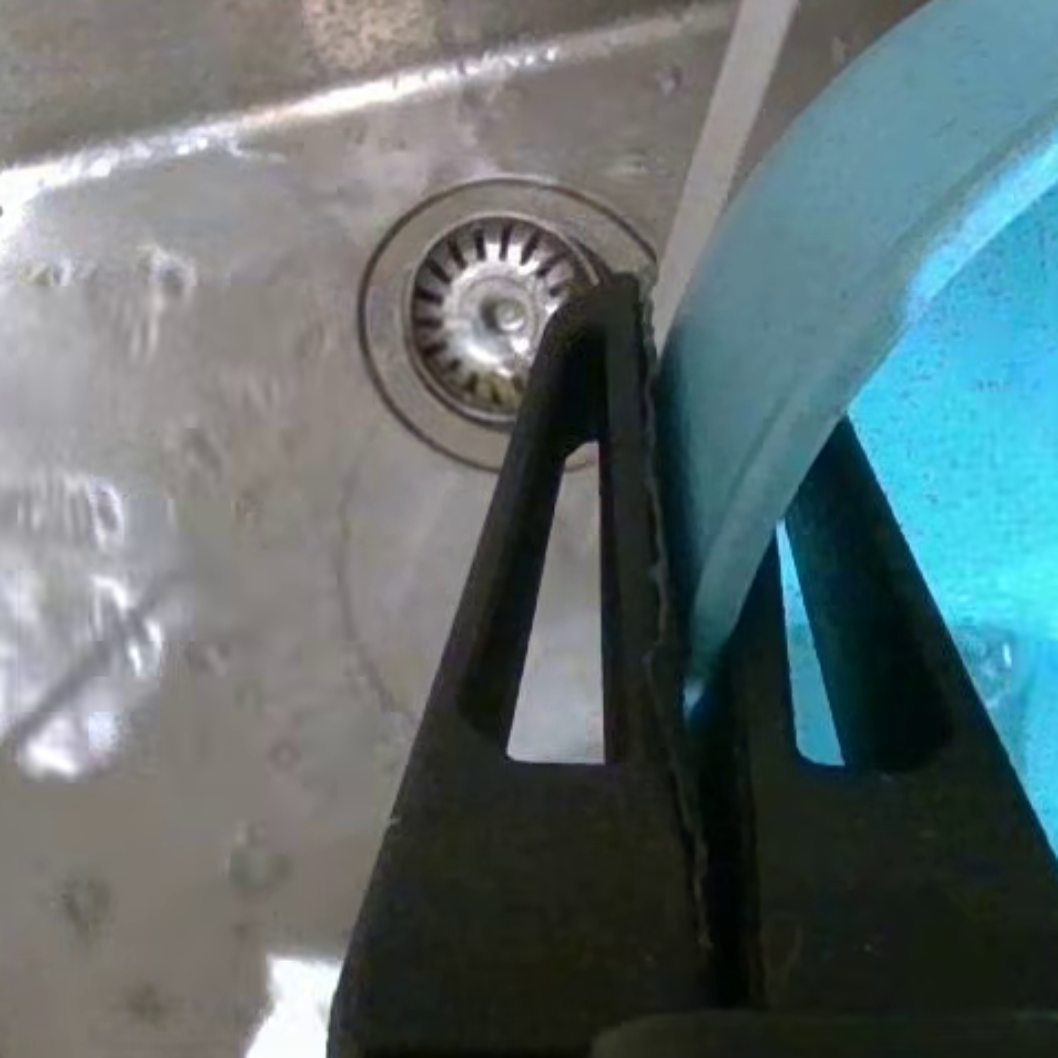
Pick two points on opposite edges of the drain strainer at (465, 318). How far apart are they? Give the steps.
Physical size: about 10.4 cm
Edges: (397, 409), (564, 190)
Apparent size = sqrt((564 - 397)^2 + (409 - 190)^2) = 275 px
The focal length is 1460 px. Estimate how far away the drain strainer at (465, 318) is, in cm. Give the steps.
Distance from the camera = focal length * physical size / apparent size = 1460 * 10.4 / 275 = 55.2 cm
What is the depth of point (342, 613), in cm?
47.9
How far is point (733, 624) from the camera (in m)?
0.10
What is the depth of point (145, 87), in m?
0.50
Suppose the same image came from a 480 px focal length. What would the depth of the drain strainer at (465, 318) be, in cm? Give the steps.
Distance from the camera = focal length * physical size / apparent size = 480 * 10.4 / 275 = 18.2 cm
